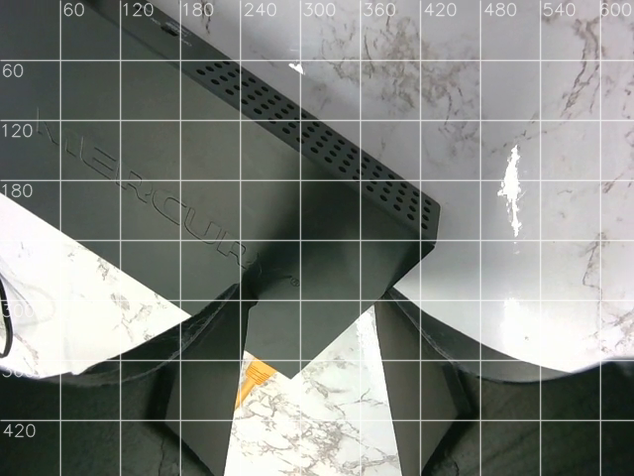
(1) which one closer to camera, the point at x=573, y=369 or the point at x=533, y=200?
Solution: the point at x=533, y=200
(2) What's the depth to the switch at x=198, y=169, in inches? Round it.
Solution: 5 inches
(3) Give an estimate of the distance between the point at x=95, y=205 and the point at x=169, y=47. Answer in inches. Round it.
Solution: 3 inches
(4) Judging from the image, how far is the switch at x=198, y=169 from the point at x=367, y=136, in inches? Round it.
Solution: 2 inches
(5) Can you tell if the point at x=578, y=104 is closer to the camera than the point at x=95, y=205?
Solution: yes
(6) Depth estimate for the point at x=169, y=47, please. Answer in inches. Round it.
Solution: 4 inches
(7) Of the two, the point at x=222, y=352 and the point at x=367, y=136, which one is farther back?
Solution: the point at x=367, y=136
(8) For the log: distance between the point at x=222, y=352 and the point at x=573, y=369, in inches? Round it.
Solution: 6 inches
